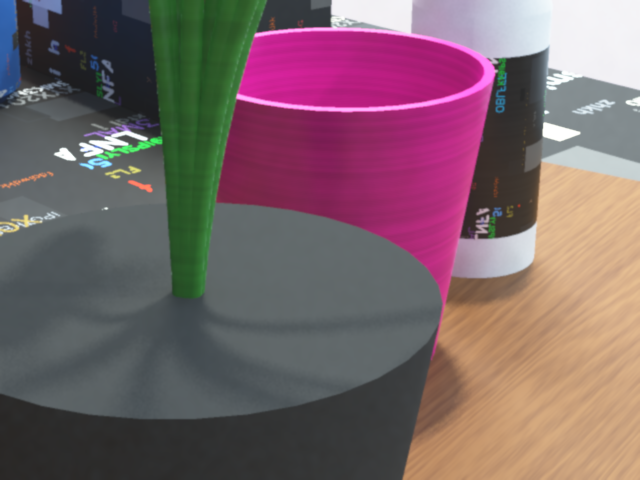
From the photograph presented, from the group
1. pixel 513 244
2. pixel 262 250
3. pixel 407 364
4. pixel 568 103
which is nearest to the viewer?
pixel 407 364

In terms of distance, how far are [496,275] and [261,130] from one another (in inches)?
5.90

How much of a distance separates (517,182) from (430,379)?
0.096 m

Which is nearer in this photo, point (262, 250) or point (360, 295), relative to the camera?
point (360, 295)

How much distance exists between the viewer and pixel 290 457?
0.261 m

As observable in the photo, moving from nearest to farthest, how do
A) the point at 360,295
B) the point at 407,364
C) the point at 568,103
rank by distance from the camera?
1. the point at 407,364
2. the point at 360,295
3. the point at 568,103

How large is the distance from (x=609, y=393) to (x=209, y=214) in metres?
0.205

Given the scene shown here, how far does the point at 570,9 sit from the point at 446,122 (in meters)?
2.676

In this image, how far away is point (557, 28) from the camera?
3.044 metres

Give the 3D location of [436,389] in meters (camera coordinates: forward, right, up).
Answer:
(0.457, 0.036, -0.046)

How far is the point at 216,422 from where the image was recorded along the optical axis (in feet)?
0.826

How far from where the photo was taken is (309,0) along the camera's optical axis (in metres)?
0.717

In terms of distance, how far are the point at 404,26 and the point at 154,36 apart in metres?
2.920

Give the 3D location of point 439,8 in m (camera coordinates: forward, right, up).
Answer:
(0.507, 0.040, 0.078)

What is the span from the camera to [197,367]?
26.8 cm

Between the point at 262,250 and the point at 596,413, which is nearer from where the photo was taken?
the point at 262,250

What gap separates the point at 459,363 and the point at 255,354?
20.9 cm

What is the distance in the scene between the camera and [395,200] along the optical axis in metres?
0.426

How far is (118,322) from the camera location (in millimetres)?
285

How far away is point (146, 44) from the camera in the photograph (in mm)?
696

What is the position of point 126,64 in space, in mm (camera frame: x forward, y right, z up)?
(713, -92, 83)

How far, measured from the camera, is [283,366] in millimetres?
269

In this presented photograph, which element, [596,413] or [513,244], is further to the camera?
[513,244]
